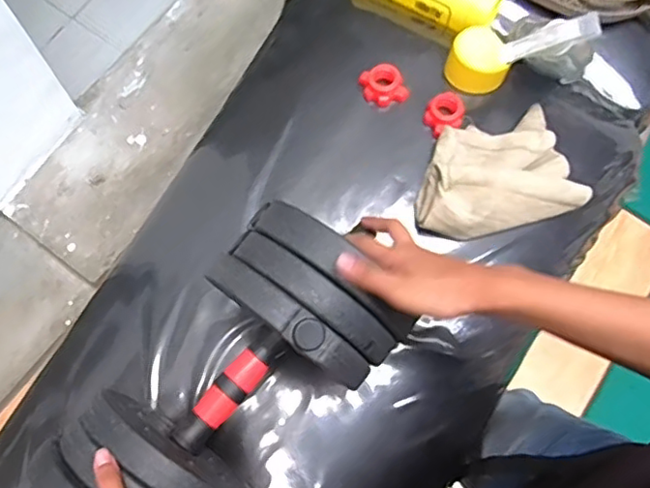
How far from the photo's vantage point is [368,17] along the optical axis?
76.3cm

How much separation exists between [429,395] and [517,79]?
1.250ft

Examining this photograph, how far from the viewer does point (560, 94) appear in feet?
2.467

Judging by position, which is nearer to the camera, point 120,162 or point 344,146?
point 344,146

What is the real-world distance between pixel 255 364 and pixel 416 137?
325 millimetres

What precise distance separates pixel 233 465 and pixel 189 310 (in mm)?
172

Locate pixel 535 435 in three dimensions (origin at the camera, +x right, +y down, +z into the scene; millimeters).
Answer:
(212, 197, 616)

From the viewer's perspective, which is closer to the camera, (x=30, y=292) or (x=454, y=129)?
(x=454, y=129)

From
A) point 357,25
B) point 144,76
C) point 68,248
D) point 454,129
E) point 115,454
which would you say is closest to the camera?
point 115,454

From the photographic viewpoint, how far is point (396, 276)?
46.1cm

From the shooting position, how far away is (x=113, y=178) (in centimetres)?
131.3

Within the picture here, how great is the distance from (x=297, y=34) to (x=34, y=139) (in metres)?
0.782

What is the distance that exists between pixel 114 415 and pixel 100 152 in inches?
39.02

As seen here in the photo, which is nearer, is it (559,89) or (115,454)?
(115,454)

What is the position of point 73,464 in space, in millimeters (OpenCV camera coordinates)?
(-203, 178, 457)

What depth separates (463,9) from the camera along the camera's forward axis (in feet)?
2.423

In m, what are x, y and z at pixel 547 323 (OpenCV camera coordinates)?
(0.153, 0.058, 0.431)

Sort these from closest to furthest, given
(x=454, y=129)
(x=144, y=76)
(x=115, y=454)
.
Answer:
(x=115, y=454)
(x=454, y=129)
(x=144, y=76)

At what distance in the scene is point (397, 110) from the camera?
2.314 feet

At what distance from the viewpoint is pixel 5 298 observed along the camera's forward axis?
1260 millimetres

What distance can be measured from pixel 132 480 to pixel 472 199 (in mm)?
414

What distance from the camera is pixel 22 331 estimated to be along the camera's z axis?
123.4 cm

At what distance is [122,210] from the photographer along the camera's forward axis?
1.280 m
